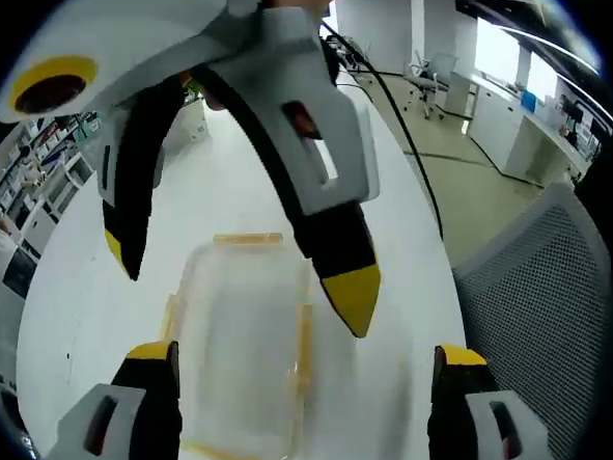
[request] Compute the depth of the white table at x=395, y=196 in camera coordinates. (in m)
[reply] 0.300m.
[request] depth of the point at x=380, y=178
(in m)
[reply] 0.328m.
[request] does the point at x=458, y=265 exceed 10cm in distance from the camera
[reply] Yes.
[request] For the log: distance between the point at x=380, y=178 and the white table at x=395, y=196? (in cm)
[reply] 4.6cm.
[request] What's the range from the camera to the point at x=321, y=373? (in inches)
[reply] 6.6in.
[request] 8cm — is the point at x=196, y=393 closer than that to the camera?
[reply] No.
